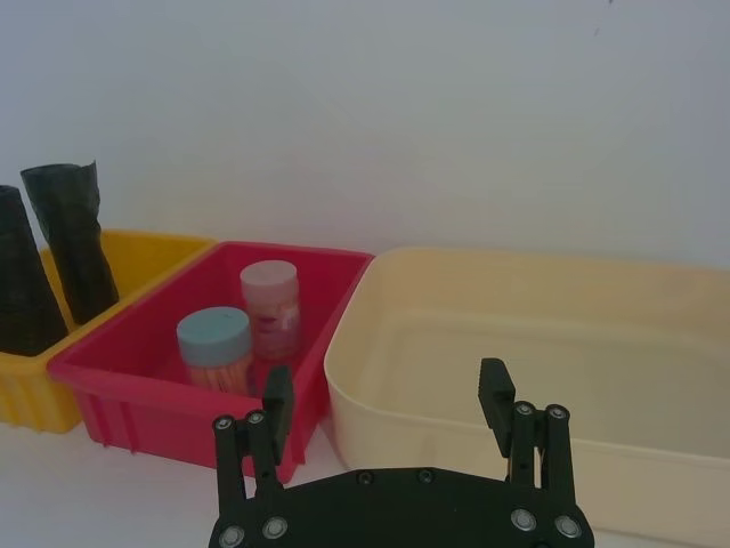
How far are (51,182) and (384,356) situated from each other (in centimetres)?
33.7

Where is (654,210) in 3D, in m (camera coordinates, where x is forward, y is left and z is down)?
(0.411, -0.270, -0.059)

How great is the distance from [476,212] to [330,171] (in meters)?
0.158

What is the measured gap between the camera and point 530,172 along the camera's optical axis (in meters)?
0.424

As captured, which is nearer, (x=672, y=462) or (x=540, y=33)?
(x=672, y=462)

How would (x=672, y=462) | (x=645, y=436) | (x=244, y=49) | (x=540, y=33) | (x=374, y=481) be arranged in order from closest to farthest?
1. (x=374, y=481)
2. (x=672, y=462)
3. (x=645, y=436)
4. (x=540, y=33)
5. (x=244, y=49)

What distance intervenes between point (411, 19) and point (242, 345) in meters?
0.308

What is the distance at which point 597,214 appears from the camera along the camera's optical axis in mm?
427

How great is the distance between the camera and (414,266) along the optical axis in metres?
0.452

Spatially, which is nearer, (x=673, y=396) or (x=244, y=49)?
(x=673, y=396)

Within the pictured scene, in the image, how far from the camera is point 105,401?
0.291 meters

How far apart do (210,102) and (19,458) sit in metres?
0.361

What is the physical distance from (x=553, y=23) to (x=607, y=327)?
0.276m

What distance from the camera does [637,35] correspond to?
349mm

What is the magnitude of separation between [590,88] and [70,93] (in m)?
0.548

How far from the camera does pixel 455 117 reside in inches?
16.46

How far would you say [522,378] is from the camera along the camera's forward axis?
15.20 inches

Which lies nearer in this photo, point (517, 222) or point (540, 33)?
point (540, 33)

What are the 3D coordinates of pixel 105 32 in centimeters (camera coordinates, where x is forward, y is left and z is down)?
(46.6, 26.9, -25.4)

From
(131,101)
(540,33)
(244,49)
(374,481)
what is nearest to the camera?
(374,481)

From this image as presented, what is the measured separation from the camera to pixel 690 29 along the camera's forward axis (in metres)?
0.338

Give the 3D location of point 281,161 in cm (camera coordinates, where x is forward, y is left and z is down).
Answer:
(48.6, 8.7, -12.2)

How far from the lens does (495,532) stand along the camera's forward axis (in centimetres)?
9.8
